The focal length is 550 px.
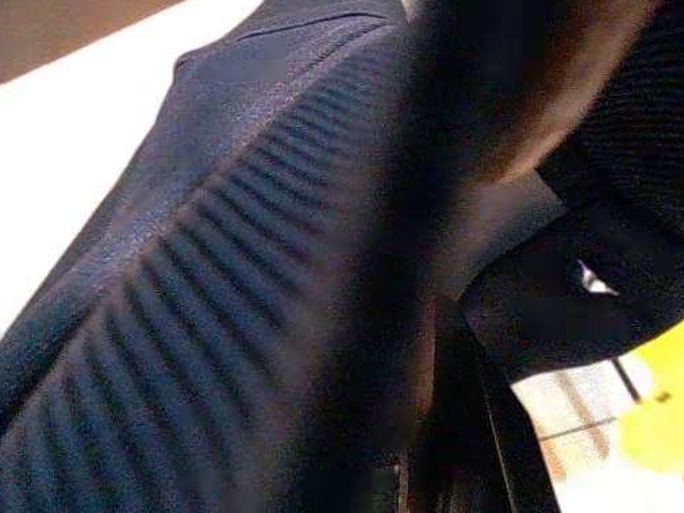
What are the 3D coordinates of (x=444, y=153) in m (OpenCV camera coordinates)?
(0.014, -0.014, 0.073)

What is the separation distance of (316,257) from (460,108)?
3.1cm

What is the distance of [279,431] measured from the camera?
5.5 centimetres

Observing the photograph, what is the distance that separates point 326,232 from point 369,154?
0.045 ft

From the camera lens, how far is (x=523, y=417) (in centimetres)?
7.4

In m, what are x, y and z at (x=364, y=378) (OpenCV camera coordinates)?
(0.003, 0.015, 0.068)

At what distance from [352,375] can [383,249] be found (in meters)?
0.016

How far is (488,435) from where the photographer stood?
6.9cm

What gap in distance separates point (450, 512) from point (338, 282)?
0.103 ft

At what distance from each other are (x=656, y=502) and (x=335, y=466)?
0.878 meters

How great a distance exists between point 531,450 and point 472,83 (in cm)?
4.9

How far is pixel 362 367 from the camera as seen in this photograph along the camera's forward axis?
67mm

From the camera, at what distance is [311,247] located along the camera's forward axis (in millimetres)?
61

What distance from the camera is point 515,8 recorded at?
66mm

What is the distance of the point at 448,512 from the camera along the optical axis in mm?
68

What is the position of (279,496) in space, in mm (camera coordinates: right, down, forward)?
(-6, 23, 55)

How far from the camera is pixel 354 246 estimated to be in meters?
0.065

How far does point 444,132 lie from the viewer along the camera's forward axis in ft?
0.240
